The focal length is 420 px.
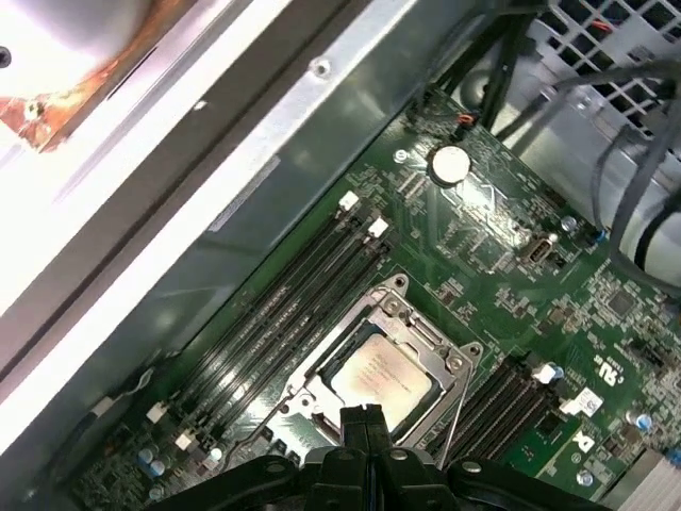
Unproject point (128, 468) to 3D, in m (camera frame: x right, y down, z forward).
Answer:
(-0.116, 0.115, 0.231)

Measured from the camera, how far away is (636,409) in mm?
231

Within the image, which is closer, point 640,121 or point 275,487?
point 275,487

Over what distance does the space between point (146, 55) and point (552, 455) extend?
0.32 meters

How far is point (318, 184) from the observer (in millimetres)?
206

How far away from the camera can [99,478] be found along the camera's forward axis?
231 millimetres

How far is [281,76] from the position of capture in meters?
0.08

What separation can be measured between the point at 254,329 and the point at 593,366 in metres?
0.19

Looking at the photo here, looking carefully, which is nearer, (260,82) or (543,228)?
(260,82)

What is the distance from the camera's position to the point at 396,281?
23.4cm

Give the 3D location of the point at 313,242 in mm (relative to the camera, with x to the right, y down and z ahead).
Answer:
(-14, -10, 231)

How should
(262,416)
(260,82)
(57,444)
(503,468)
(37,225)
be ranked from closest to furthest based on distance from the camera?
(260,82) < (503,468) < (57,444) < (262,416) < (37,225)

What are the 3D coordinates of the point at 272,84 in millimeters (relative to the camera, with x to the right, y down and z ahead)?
(-13, -35, 84)

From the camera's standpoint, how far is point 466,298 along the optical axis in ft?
0.76

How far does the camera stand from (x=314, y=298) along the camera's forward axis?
0.756ft

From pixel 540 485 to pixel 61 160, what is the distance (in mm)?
293

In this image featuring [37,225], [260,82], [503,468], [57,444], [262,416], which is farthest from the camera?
[37,225]

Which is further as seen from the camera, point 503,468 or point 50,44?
point 50,44

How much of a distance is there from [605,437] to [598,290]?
0.267ft

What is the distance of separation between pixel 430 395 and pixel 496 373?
0.126 feet

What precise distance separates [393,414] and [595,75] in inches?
8.45

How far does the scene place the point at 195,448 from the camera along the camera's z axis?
214 mm

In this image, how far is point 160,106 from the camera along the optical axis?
0.26 m
